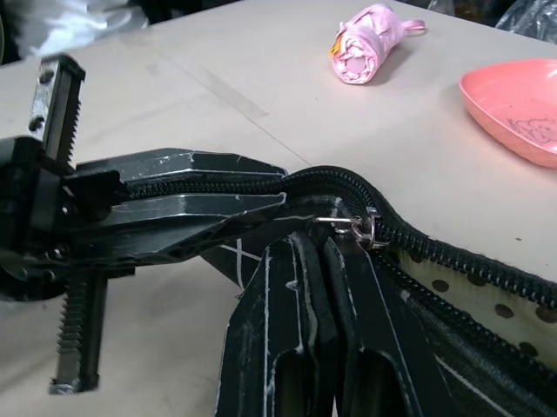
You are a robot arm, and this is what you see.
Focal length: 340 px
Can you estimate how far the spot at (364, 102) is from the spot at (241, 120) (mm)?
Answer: Approx. 124 millimeters
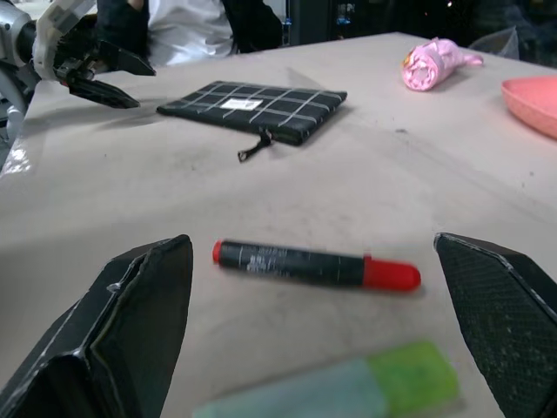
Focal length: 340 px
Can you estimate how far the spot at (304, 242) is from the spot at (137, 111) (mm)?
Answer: Approx. 333 millimeters
